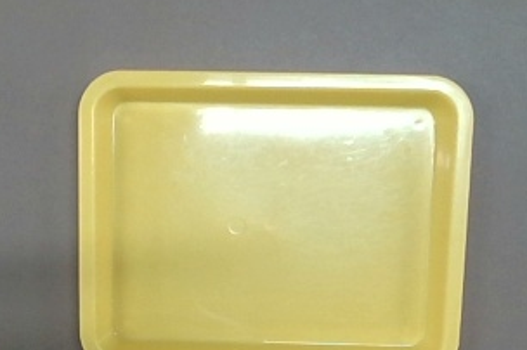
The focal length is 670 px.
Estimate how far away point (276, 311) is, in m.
0.610
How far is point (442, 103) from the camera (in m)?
0.566
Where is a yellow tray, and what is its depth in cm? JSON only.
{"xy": [273, 215], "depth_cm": 60.0}
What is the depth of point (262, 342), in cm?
61.4
